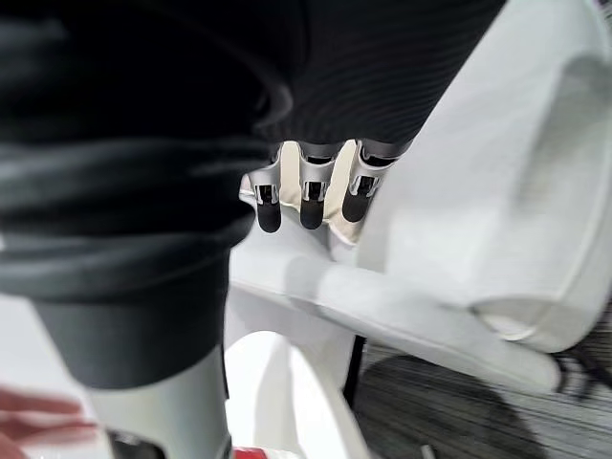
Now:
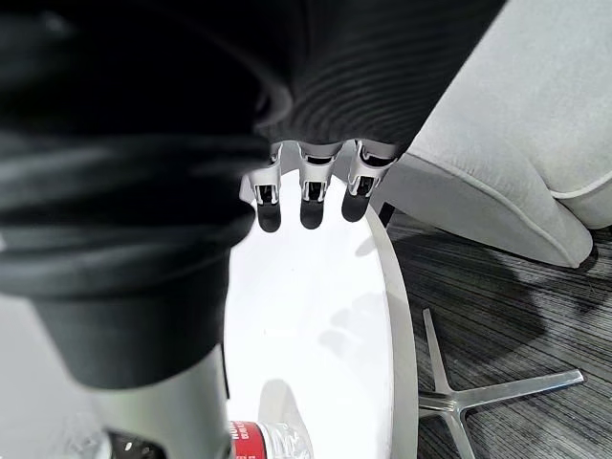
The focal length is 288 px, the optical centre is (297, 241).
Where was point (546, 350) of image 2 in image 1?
out of view
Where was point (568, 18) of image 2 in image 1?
[467, 195]
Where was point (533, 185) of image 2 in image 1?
[478, 333]
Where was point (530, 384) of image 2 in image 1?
out of view
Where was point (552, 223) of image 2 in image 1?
[509, 363]
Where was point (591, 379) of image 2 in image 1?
out of view
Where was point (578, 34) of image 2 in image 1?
[477, 208]
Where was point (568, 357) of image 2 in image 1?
out of view
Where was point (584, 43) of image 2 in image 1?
[484, 214]
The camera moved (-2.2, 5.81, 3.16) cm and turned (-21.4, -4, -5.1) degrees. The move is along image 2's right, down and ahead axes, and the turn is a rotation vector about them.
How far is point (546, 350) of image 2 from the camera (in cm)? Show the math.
Same point in image 1: out of view, so can't triangulate
Depth ~ 56.2 cm
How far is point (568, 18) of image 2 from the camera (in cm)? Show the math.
Same point in image 1: (467, 195)
Lens distortion: too large to triangulate
Depth ~ 28.0 cm
